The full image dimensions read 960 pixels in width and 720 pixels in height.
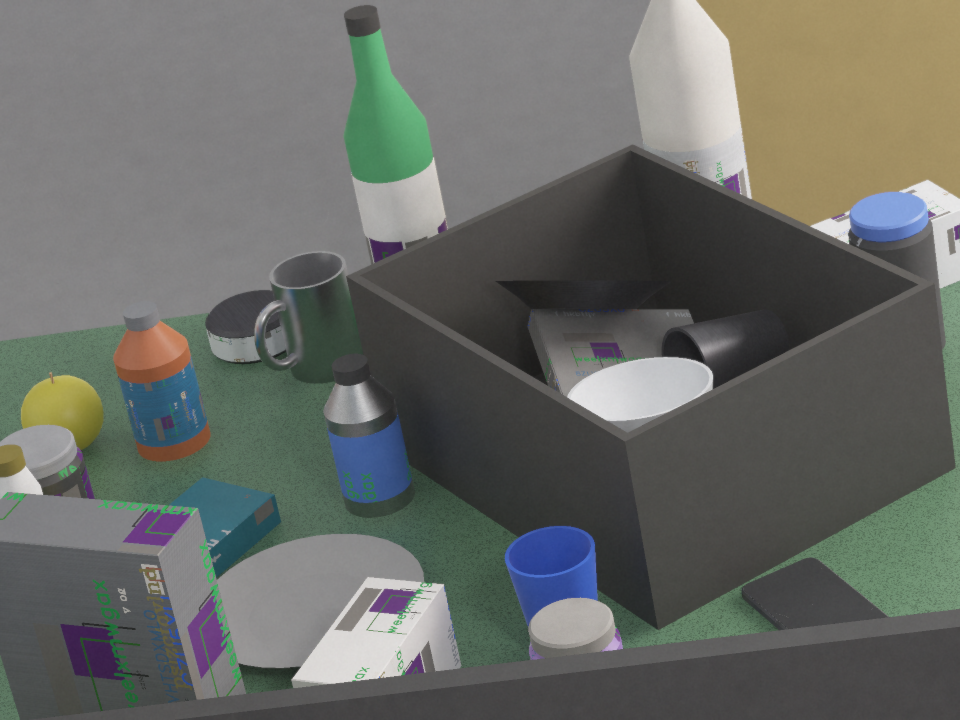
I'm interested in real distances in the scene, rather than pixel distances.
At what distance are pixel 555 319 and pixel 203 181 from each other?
8.721 feet

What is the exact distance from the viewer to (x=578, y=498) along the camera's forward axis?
92.14 inches

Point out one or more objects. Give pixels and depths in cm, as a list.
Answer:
- can [240,327]: 278.9 cm
- box [385,635]: 223.7 cm

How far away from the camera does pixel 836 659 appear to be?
6.499ft

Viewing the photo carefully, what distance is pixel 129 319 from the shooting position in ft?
8.61

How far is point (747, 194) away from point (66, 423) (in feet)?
2.09

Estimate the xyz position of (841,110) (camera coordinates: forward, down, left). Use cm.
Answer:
(404.6, -33.2, -48.1)

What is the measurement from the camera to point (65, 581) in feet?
7.15

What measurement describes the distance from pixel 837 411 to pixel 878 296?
0.400 feet

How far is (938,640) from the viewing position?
6.464 feet

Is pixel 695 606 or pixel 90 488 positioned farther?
pixel 90 488

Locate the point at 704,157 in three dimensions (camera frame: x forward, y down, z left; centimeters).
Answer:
(267.3, -17.8, -19.7)

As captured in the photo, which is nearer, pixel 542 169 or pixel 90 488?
pixel 90 488

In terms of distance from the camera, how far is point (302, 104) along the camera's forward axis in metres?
5.37

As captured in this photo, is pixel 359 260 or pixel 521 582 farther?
pixel 359 260

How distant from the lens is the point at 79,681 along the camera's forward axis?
2.23 meters

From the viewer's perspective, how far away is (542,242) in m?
2.64

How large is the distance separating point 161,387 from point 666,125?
49.6 cm
